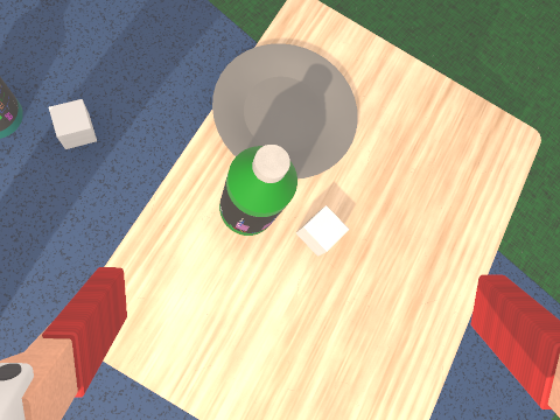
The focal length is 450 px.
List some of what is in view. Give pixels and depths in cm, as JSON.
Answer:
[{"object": "bottle", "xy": [257, 189], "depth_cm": 39.1}, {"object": "plate", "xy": [286, 106], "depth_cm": 55.8}, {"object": "block", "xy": [72, 124], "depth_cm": 46.6}, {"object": "cube", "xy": [322, 231], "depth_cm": 49.2}]

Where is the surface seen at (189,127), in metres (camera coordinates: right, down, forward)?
(-0.109, -0.098, 0.530)

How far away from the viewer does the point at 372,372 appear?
502 millimetres

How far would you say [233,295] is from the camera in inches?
19.35

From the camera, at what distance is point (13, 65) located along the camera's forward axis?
50.5 cm

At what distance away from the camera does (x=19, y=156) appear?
1.577 feet

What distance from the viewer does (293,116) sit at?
55.6 centimetres

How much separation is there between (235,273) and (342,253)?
0.421 ft

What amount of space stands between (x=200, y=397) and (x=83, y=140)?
30.6 cm

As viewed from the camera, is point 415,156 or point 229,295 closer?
point 229,295

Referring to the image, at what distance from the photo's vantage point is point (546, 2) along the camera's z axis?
5.894 ft

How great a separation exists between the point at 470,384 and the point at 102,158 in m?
0.491

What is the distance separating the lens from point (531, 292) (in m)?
0.567

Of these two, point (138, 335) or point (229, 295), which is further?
point (229, 295)

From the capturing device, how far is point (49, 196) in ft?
1.565

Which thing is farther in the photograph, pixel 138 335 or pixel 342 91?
pixel 342 91

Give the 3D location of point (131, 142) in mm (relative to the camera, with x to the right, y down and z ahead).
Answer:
(-173, -78, 511)

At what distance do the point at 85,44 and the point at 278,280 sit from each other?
1.199 feet
